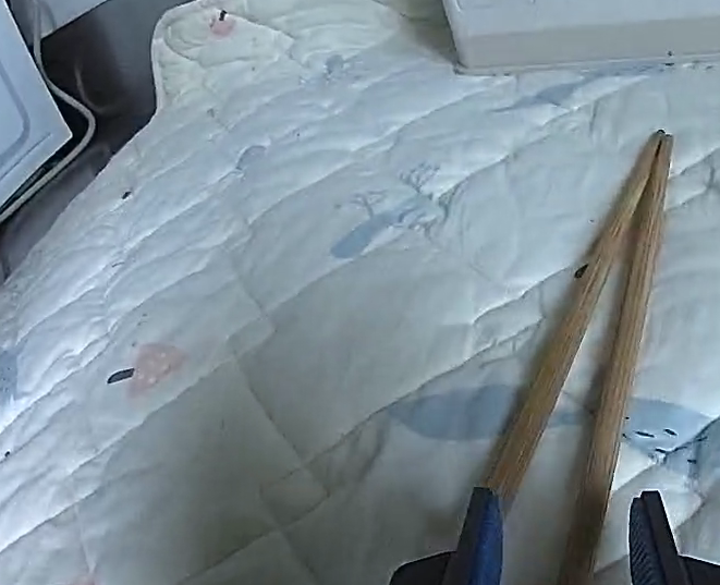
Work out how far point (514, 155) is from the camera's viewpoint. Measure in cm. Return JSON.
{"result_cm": 26.3}
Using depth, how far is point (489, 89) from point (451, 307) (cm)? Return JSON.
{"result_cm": 16.6}
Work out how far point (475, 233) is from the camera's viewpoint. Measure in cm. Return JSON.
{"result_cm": 22.9}
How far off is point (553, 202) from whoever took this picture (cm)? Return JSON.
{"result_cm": 22.6}
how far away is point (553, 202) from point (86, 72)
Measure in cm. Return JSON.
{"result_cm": 59.5}
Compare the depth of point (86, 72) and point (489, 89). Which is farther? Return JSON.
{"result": "point (86, 72)"}
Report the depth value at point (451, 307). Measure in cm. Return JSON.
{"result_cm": 20.4}
